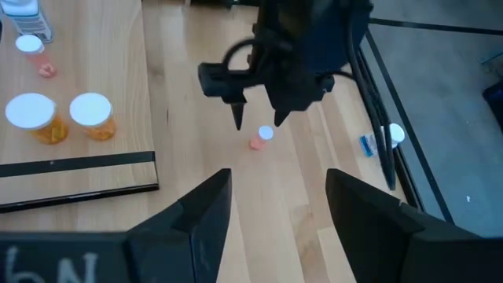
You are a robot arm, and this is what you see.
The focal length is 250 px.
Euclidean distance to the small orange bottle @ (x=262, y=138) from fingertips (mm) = 326
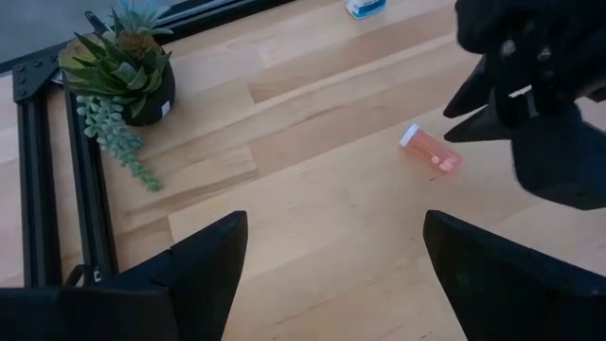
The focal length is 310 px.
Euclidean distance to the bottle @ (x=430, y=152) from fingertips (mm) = 262
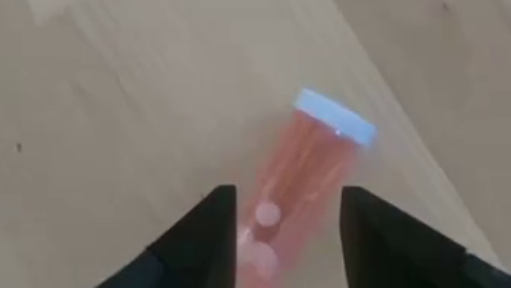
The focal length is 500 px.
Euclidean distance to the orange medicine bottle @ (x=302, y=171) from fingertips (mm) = 59
